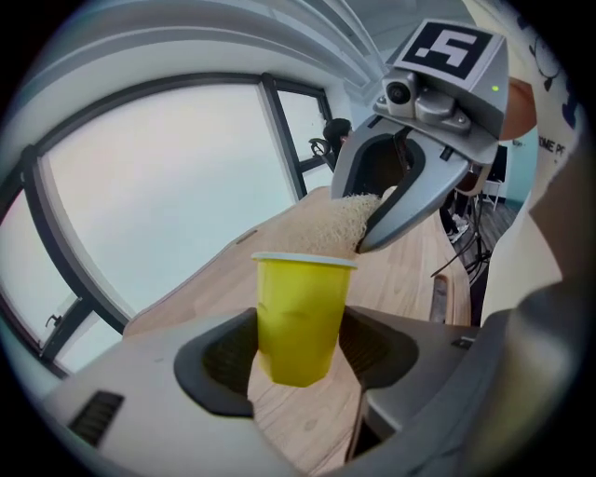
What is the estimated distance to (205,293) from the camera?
1.184 feet

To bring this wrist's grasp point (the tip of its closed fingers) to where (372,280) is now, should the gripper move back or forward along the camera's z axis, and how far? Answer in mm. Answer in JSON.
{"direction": "forward", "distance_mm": 146}

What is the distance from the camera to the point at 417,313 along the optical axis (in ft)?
0.55

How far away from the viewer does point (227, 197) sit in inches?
33.68

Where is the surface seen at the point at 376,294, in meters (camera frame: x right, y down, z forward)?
(0.150, 0.113, 0.229)

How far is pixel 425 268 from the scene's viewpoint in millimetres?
227

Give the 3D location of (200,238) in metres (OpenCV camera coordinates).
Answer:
(-0.588, 0.028, 0.769)

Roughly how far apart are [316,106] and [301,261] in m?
1.93

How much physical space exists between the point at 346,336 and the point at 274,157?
4.030 feet

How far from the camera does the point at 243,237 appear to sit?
24.51 inches

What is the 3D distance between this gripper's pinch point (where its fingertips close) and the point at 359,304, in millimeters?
174

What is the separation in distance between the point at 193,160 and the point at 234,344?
3.147 ft

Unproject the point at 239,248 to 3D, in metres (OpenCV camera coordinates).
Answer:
(-0.226, 0.055, 0.538)

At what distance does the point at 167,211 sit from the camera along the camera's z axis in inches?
23.86

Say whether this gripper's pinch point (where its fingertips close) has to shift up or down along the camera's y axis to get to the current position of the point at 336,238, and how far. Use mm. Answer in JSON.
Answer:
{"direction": "up", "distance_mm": 51}

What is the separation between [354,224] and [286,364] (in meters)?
0.09

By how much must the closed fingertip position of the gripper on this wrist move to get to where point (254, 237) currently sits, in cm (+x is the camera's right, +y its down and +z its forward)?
(-18.5, -4.2, 47.7)

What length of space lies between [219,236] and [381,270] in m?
0.91

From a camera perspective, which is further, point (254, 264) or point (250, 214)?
point (250, 214)

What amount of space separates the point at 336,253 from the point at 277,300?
4.2 cm

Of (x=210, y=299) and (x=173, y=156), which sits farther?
(x=173, y=156)

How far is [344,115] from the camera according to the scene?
130.6 centimetres

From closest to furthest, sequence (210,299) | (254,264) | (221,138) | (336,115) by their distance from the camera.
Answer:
1. (210,299)
2. (254,264)
3. (221,138)
4. (336,115)

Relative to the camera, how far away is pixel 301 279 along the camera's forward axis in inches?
2.52

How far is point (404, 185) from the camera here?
7.4 cm

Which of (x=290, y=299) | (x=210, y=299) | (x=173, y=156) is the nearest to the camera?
(x=290, y=299)

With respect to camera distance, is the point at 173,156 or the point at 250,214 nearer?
the point at 173,156
